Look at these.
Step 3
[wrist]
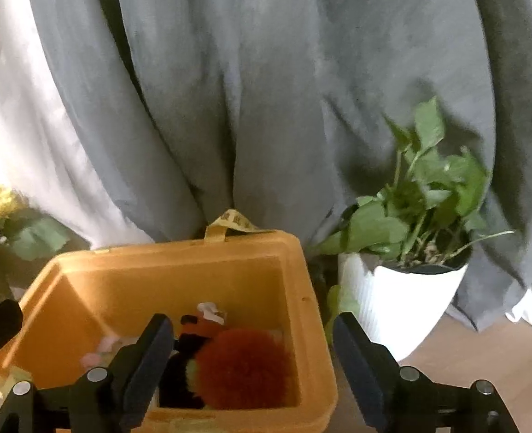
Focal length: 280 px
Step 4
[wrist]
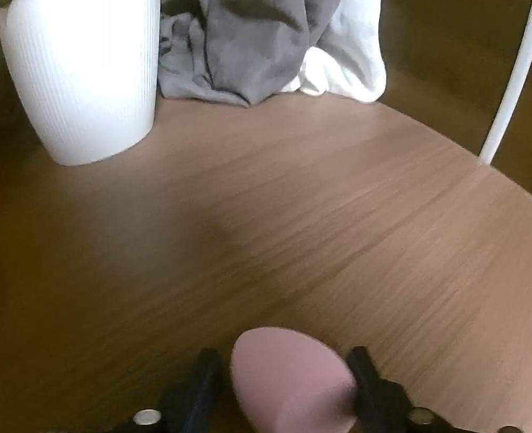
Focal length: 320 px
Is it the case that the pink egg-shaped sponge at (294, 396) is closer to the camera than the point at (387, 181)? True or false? True
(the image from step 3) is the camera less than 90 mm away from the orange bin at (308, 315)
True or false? False
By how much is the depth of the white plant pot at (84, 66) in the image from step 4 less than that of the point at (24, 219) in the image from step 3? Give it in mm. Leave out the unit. 108
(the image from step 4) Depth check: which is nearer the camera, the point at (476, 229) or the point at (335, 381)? point at (335, 381)
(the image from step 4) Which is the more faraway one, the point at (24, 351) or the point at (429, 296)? point at (429, 296)
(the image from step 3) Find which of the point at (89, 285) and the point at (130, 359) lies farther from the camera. point at (89, 285)
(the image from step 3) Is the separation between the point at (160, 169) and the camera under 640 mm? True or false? True
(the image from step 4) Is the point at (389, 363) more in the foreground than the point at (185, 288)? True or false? True
